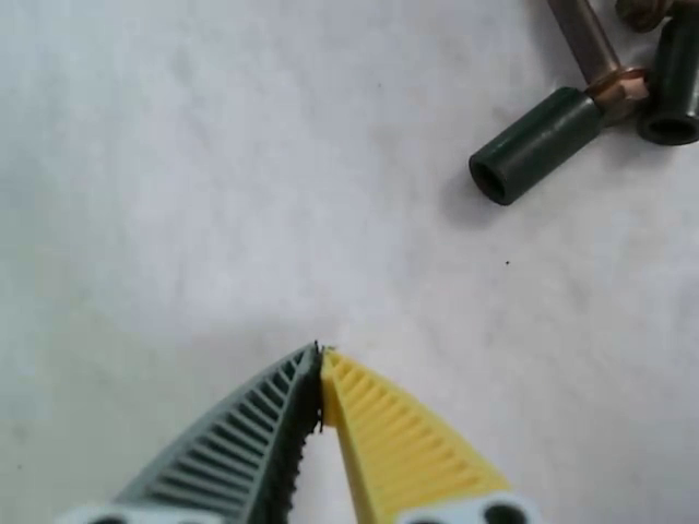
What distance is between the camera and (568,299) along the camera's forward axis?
14.4 cm

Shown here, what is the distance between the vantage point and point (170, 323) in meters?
0.151

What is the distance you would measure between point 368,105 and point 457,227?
49mm

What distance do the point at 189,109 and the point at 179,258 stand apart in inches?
1.98

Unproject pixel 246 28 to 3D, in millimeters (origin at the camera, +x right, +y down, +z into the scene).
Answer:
(-36, -80, 168)

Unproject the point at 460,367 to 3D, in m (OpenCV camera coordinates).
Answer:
(0.031, 0.030, 0.143)

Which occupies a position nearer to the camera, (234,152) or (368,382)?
(368,382)

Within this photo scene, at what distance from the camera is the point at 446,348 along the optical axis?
0.473 feet

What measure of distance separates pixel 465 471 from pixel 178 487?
49mm

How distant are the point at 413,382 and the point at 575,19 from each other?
0.125 meters

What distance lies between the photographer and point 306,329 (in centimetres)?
14.8

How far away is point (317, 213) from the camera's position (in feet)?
0.506

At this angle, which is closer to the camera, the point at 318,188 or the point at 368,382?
the point at 368,382

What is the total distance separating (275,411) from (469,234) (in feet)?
0.264

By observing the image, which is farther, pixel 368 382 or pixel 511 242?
pixel 511 242

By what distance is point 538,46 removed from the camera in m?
0.160

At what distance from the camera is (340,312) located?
148mm

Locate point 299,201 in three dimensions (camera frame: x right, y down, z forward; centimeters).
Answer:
(-1.6, -2.0, 15.5)

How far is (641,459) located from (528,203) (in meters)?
0.078

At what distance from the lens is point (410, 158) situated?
0.156 metres

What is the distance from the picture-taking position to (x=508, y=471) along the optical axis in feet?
0.447
